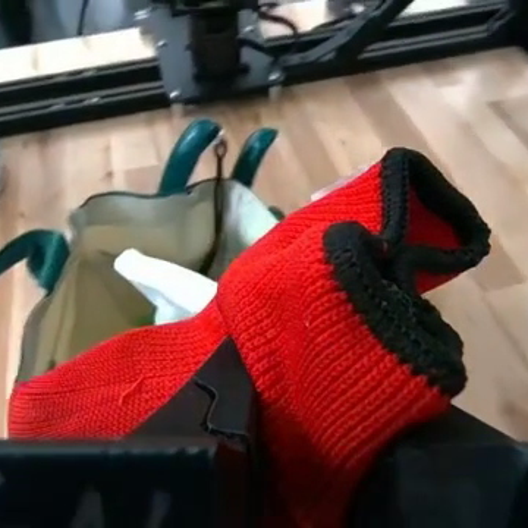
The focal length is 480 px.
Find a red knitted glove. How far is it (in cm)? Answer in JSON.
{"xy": [329, 338], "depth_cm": 7.0}
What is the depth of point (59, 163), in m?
0.478
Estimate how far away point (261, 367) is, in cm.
7.7
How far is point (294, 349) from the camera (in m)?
0.073
